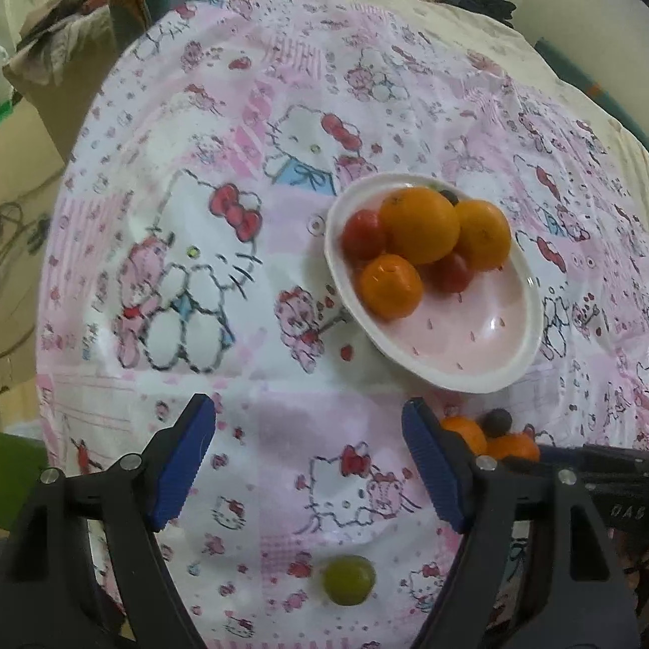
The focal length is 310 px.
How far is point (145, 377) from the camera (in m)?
0.15
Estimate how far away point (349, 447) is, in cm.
17.3
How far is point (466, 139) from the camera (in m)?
0.30
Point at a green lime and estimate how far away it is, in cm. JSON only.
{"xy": [348, 577], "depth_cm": 12.2}
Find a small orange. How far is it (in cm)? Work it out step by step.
Location: (390, 285)
Endpoints: (367, 264), (413, 310)
Apparent size = √((413 − 367)² + (310 − 264)²) = 65 px
Actual size ≈ 4.2 cm
Depth = focal length × actual size ÷ apparent size = 310 × 4.2 ÷ 65 = 20.0 cm
